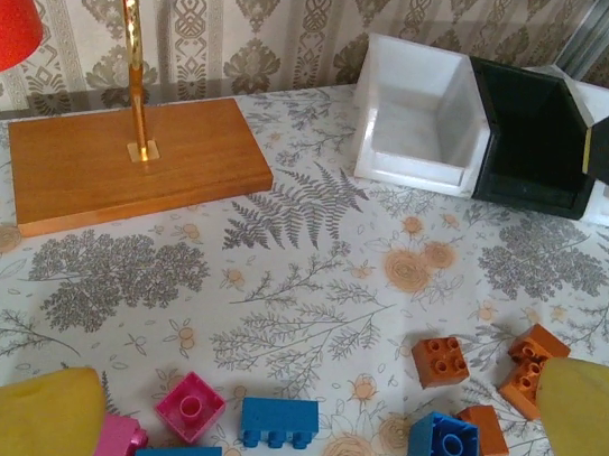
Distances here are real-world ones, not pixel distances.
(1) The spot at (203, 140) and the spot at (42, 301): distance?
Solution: Approx. 7.8 in
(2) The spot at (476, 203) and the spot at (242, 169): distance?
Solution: Approx. 9.9 in
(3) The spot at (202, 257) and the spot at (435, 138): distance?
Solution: Approx. 12.4 in
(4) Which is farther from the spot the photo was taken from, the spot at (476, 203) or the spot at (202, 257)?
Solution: The spot at (476, 203)
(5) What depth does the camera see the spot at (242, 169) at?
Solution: Approx. 16.1 in
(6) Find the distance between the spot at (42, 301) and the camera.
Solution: Approx. 12.5 in
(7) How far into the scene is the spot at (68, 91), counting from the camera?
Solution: Approx. 17.3 in
